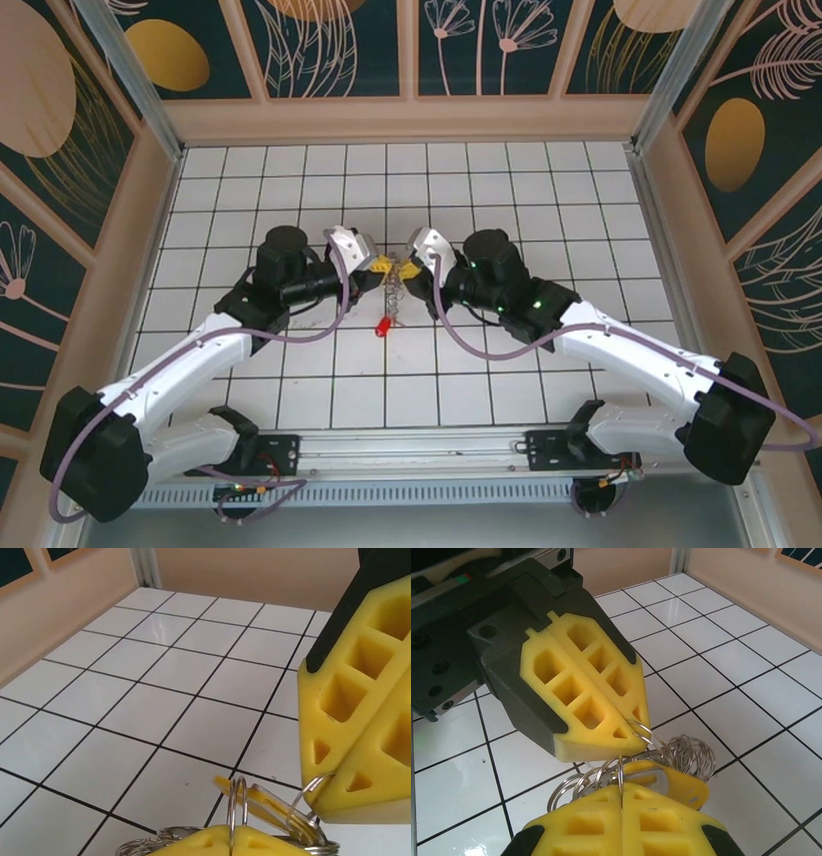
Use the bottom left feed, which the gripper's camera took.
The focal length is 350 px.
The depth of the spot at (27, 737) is 0.462 m.
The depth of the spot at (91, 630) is 0.668 m.
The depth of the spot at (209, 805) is 0.354 m.
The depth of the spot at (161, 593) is 0.762 m.
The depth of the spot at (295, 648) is 0.553 m.
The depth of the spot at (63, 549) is 0.653 m.
